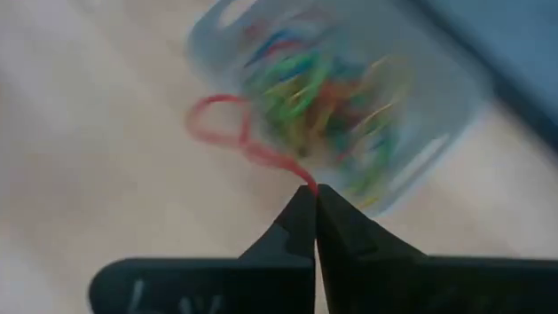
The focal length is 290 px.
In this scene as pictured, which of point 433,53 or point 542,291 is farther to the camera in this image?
point 433,53

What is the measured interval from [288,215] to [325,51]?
0.792 feet

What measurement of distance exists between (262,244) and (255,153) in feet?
0.716

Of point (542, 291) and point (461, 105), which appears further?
point (461, 105)

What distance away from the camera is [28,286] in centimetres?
26.4

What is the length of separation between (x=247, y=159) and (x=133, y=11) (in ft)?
0.643

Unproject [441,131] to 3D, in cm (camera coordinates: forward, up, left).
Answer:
(28.1, 2.5, -15.9)

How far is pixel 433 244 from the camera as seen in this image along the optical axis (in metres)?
0.271

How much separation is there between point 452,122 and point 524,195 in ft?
0.318

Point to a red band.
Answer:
(228, 130)

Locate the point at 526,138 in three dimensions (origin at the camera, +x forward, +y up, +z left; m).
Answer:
(0.282, 0.018, -0.244)

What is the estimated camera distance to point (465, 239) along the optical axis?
27.2cm

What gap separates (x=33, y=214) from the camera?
27.2 centimetres

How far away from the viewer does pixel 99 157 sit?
0.279 meters

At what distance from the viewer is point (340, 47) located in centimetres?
28.5

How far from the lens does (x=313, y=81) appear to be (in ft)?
0.815

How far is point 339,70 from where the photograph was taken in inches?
10.35

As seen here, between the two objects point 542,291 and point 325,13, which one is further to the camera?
point 325,13
